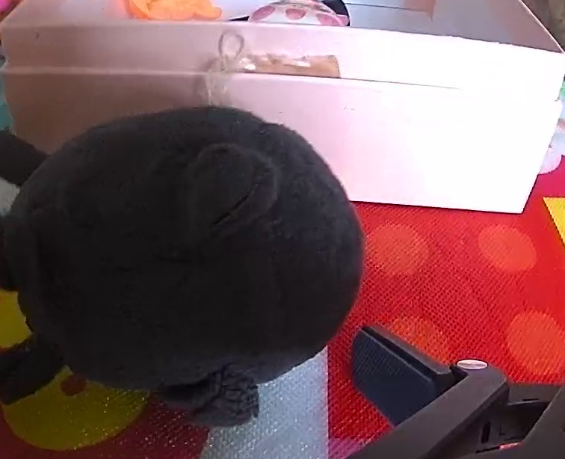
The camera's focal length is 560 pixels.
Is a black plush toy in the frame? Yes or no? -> yes
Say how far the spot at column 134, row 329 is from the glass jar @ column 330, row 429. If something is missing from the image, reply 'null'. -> null
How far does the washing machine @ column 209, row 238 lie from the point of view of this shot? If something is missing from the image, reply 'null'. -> null
